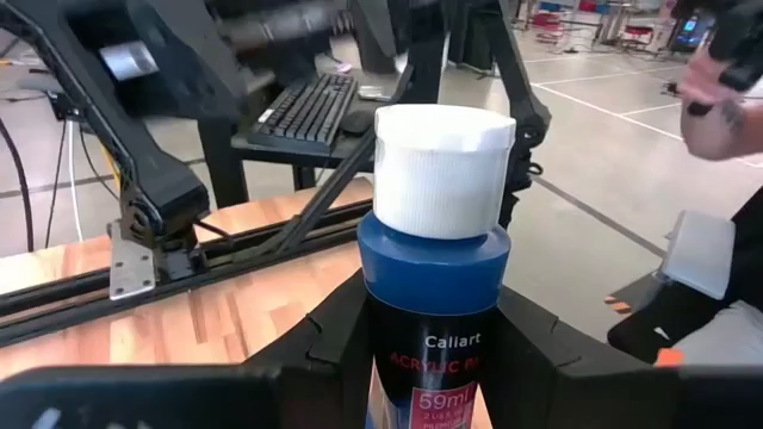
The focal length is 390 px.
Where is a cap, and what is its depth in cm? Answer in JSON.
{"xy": [444, 144], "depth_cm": 6.5}
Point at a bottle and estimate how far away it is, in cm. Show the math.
Position in the image: (433, 240)
Endpoints: (362, 264), (503, 270)
Apparent size = √((503 - 362)² + (270 - 264)²) = 141 px
Physical size ≈ 2.8 cm
Distance = focal length · physical size / apparent size = 390 · 2.8 / 141 = 7.7 cm
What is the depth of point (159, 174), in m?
0.427
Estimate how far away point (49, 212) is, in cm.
206.4
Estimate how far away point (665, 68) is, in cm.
519.7
